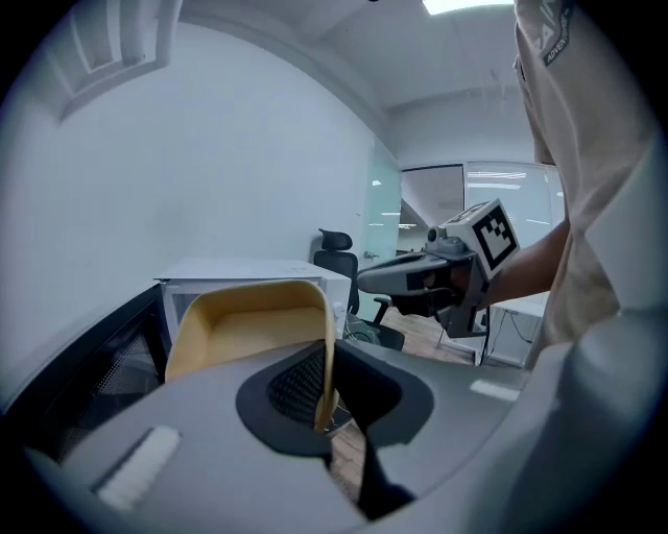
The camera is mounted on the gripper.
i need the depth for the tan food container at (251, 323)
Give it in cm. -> Estimated at 15.2 cm.
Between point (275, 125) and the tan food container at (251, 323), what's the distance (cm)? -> Estimated: 121.7 cm.
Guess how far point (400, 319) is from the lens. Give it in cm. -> It's about 243.8 cm away.
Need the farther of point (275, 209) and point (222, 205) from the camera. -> Point (275, 209), it's more distant.
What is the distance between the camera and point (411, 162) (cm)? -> It's about 196.8 cm away.
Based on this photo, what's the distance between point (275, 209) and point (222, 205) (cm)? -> I'd say 31.6 cm.
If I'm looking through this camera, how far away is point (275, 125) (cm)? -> About 80.2 cm.
